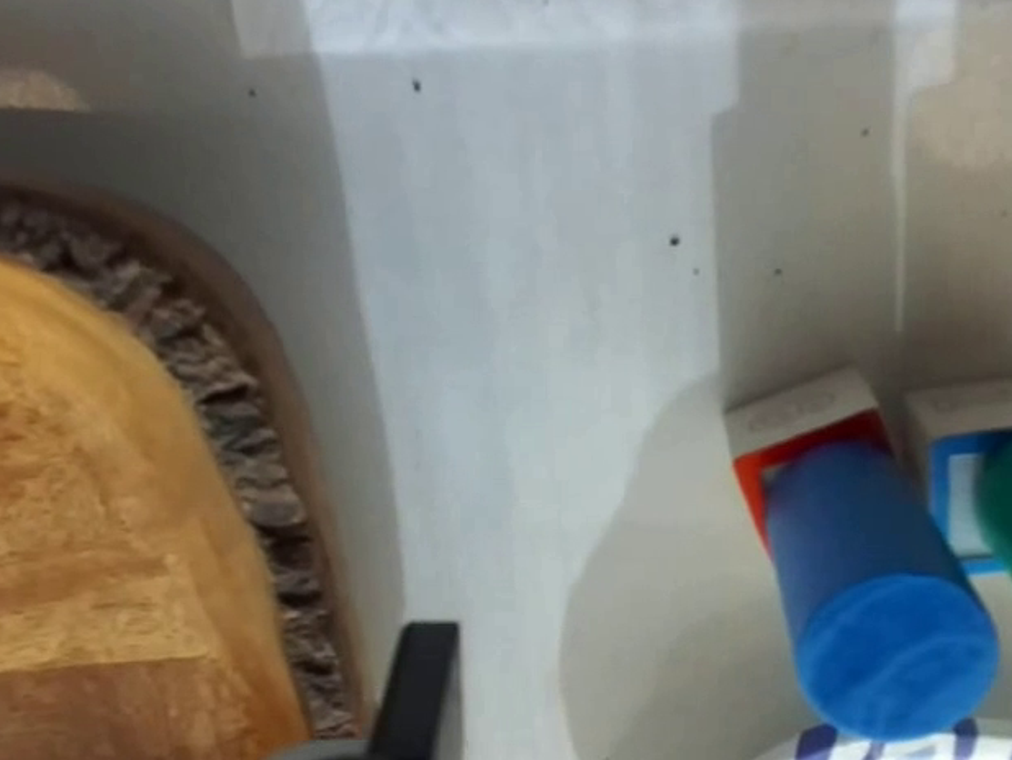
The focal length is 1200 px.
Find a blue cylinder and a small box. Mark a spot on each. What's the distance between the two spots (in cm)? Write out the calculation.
Blue cylinder: at (891, 628), depth ≈ 17.7 cm
Small box: at (963, 418), depth ≈ 23.2 cm
Gap across the image ≈ 4.7 cm
Depth gap = 23.2 - 17.7 = 5.5 cm
Straight-line distance = sqrt(gap across the image^2 + depth gap^2) = sqrt(4.7^2 + 5.5^2) = 7.2 cm
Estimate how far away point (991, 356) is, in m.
0.25
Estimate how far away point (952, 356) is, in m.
0.25
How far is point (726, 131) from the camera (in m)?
0.23
